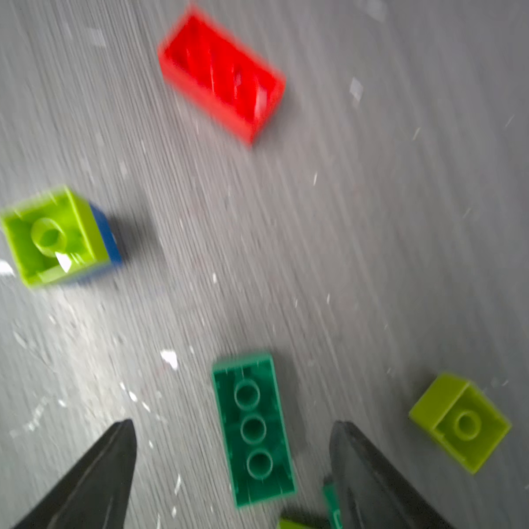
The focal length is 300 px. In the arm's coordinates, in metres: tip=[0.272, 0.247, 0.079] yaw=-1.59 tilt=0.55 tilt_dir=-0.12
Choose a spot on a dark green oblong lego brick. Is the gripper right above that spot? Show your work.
Dark green oblong lego brick: pixel (261, 472)
Where the gripper would land: (236, 382)
Error right in the image ≈ 0.013 m
Error up in the image ≈ -0.041 m
Image right, in the arm's axes = (cos(yaw), sin(yaw)) = (cos(-1.59), sin(-1.59)) = (-0.019, -1.000)
Image up, in the arm's axes = (-sin(yaw), cos(yaw)) = (1.000, -0.019)
Move = error right × image right + error up × image up = 0.013 × (-0.019, -1.000) + (-0.041) × (1.000, -0.019) = (-0.041, -0.012) m
Goal = tip + move = (0.272, 0.247) + (-0.041, -0.012) = (0.231, 0.235) m
Distance to move = √((-0.041)² + (-0.012)²) = 0.043 m
Lined up (within 0.02 m)? 0.043 ≥ 0.02, so no
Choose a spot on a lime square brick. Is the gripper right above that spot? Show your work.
Lime square brick: pixel (61, 243)
Where the gripper would land: (236, 382)
Error right in the image ≈ -0.078 m
Error up in the image ≈ 0.063 m
Image right, in the arm's axes = (cos(yaw), sin(yaw)) = (cos(-1.59), sin(-1.59)) = (-0.019, -1.000)
Image up, in the arm's axes = (-sin(yaw), cos(yaw)) = (1.000, -0.019)
Move = error right × image right + error up × image up = -0.078 × (-0.019, -1.000) + 0.063 × (1.000, -0.019) = (0.064, 0.077) m
Goal = tip + move = (0.272, 0.247) + (0.064, 0.077) = (0.336, 0.324) m
Distance to move = √(0.064² + 0.077²) = 0.100 m
Lined up (within 0.02 m)? 0.100 ≥ 0.02, so no
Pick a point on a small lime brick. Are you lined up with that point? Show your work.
Small lime brick: pixel (452, 412)
Where the gripper would land: (236, 382)
Error right in the image ≈ 0.115 m
Error up in the image ≈ -0.016 m
Image right, in the arm's axes = (cos(yaw), sin(yaw)) = (cos(-1.59), sin(-1.59)) = (-0.019, -1.000)
Image up, in the arm's axes = (-sin(yaw), cos(yaw)) = (1.000, -0.019)
Move = error right × image right + error up × image up = 0.115 × (-0.019, -1.000) + (-0.016) × (1.000, -0.019) = (-0.018, -0.115) m
Goal = tip + move = (0.272, 0.247) + (-0.018, -0.115) = (0.254, 0.132) m
Distance to move = √((-0.018)² + (-0.115)²) = 0.116 m
Lined up (within 0.02 m)? 0.116 ≥ 0.02, so no
